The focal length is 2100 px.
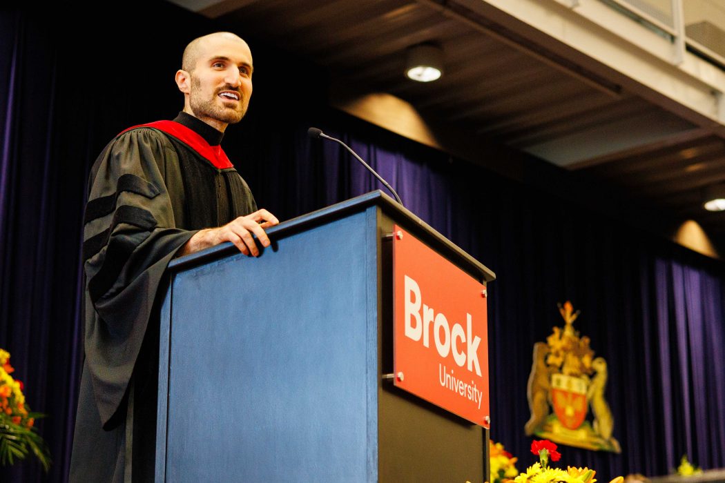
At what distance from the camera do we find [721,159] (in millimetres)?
16125

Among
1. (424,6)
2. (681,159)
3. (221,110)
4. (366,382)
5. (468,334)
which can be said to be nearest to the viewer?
(366,382)

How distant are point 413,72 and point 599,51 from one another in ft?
3.67

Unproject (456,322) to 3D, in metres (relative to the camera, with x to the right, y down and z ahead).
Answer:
(0.18, 0.16, 4.04)

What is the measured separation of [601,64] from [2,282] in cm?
432

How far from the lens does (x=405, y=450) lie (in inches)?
140

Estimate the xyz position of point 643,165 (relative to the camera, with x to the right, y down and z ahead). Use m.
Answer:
(2.20, -0.60, 16.45)

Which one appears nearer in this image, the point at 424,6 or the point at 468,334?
the point at 468,334

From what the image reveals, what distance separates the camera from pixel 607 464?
16.2 m

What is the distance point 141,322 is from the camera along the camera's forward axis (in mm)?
4270

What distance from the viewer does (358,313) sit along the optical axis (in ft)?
11.6

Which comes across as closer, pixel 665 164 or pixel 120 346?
pixel 120 346

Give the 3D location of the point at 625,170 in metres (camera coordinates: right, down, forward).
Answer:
(2.10, -0.57, 16.73)

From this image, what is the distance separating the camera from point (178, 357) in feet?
13.5

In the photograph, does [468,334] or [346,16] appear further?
[346,16]

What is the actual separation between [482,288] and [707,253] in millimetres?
15197

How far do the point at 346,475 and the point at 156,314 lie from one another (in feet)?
3.34

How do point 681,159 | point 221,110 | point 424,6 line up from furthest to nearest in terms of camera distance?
point 681,159 > point 424,6 > point 221,110

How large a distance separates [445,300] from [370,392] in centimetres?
57

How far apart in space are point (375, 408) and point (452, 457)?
1.95 feet

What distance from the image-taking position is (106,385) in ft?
14.2

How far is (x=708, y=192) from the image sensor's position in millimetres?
17531

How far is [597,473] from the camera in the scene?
1609cm
